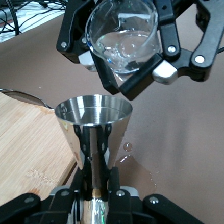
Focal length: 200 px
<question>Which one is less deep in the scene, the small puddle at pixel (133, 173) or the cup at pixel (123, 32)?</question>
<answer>cup</answer>
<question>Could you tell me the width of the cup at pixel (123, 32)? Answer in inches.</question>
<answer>2.1</answer>
